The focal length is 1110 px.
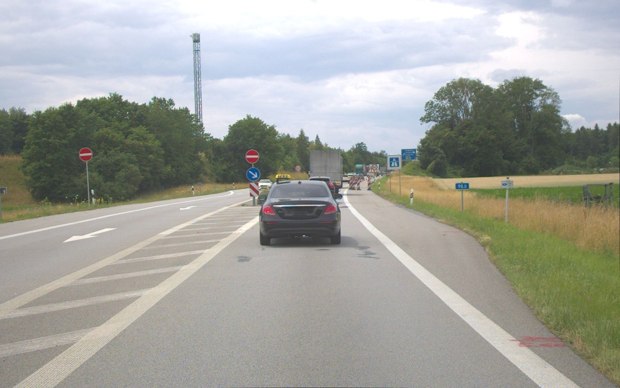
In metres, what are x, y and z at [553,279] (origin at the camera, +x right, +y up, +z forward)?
(3.35, -1.21, 15.08)

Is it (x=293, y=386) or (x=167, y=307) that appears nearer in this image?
(x=293, y=386)

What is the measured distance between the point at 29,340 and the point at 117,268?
8.19m

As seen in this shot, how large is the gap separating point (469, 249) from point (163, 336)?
1322 centimetres

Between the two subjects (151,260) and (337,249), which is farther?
(337,249)

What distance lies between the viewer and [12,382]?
8200 millimetres

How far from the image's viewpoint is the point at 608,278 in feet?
48.1

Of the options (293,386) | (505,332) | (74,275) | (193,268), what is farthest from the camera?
(193,268)

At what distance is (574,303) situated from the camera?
37.7ft

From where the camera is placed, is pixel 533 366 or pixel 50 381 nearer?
pixel 50 381

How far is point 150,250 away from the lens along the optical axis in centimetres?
2299

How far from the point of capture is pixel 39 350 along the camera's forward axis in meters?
9.65

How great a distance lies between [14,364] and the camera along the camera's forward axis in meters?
9.00

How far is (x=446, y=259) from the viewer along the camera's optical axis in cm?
2020

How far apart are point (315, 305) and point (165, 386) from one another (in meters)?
5.28

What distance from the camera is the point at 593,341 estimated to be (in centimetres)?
995

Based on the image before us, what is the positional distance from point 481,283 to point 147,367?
8141mm

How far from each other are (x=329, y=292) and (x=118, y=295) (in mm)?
2761

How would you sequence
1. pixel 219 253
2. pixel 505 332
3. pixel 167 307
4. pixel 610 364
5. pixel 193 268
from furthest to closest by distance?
pixel 219 253, pixel 193 268, pixel 167 307, pixel 505 332, pixel 610 364

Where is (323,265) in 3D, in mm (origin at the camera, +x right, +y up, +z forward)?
(262, -1294, 19053)

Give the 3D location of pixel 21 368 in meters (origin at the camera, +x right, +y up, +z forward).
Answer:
(-2.28, -1.41, 8.79)

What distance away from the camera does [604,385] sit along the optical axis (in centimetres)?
820

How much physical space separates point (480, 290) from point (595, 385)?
263 inches
